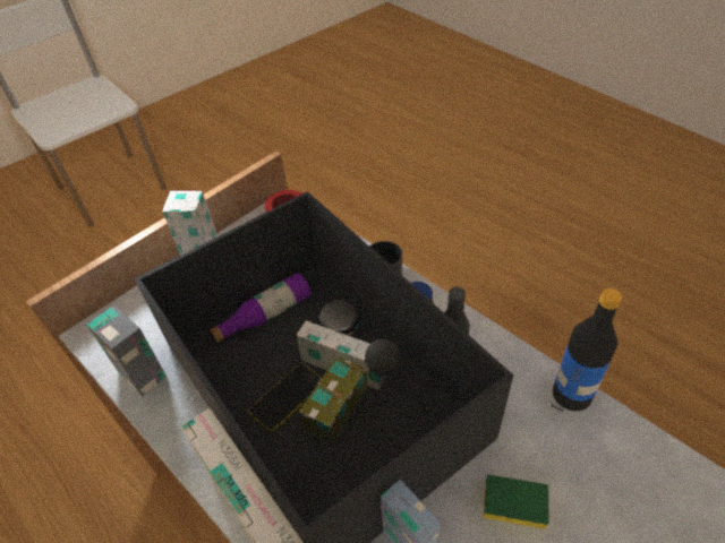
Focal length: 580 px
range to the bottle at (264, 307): 1.27 meters
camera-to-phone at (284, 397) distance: 1.16 meters
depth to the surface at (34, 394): 2.13 meters
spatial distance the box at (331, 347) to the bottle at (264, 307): 0.21 meters
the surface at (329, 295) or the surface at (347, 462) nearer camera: the surface at (347, 462)
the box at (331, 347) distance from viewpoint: 1.14 meters
